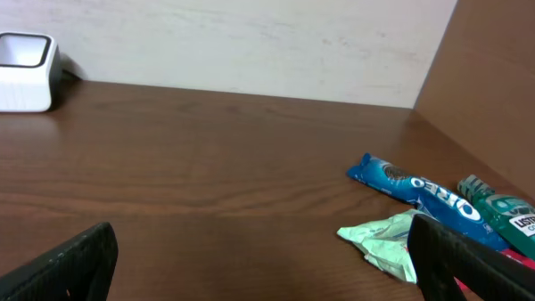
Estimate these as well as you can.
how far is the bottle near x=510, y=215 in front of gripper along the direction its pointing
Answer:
21.5 centimetres
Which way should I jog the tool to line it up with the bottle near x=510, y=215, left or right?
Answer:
right
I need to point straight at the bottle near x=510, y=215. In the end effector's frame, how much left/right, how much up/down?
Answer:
right 31.3 centimetres and down 16.2 centimetres
